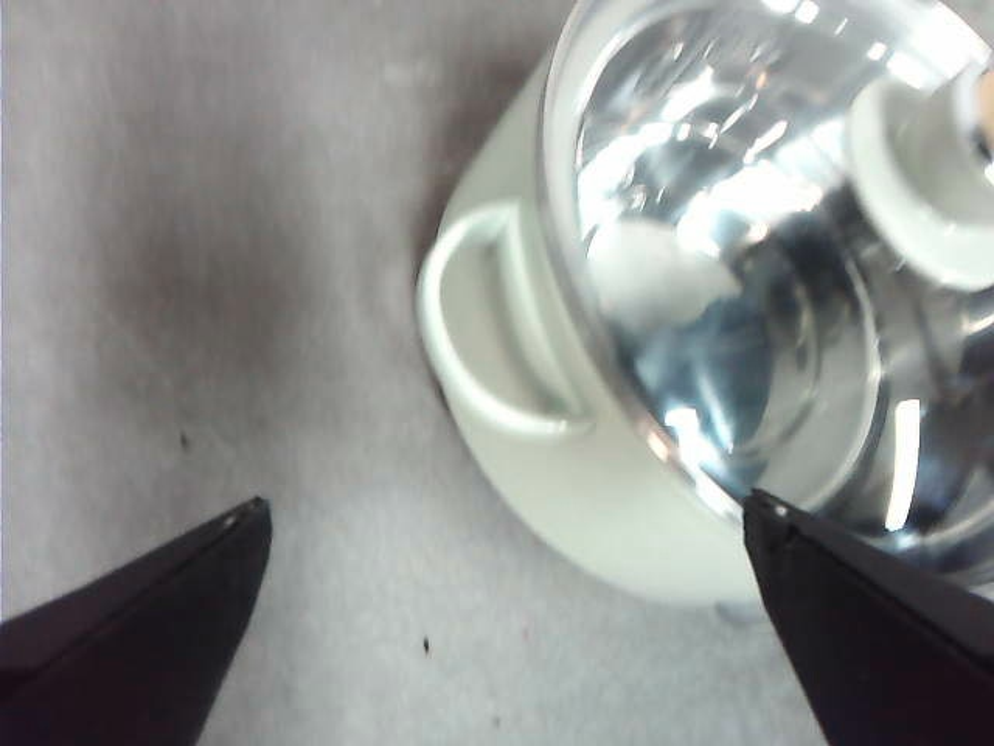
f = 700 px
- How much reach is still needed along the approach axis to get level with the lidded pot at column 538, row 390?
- Estimated 75 mm.
